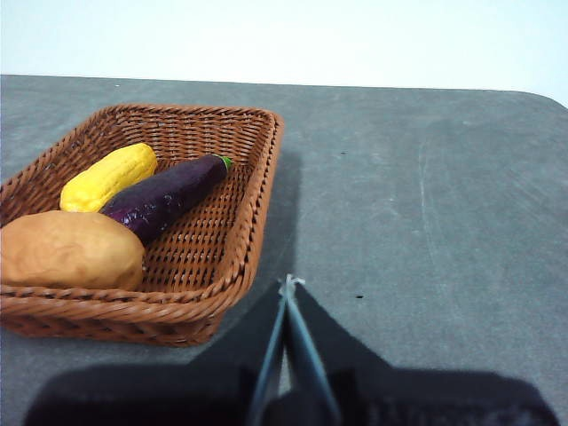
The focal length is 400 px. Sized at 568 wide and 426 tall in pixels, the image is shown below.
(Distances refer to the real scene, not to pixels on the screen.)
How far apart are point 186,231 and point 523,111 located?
56.5 cm

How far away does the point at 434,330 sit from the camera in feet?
0.882

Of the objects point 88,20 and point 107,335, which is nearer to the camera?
point 107,335

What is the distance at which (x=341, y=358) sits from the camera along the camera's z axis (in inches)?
3.21

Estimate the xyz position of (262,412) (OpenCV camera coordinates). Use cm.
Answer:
(-0.6, 4.2, 8.5)

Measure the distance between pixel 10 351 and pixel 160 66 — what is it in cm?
58.0

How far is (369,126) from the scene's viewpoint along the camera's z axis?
0.563 m

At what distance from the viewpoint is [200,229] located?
0.334 meters

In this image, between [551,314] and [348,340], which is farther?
[551,314]

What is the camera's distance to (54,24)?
2.219 feet

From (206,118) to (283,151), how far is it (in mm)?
108

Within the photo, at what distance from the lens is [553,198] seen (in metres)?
0.412

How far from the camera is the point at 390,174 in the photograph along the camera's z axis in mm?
448

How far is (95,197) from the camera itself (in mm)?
297

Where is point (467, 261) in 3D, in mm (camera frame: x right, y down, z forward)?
(144, 41, 328)

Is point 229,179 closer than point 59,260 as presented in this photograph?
No

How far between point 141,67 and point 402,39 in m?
0.453

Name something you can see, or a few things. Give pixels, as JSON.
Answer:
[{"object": "brown wicker basket", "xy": [226, 249]}]
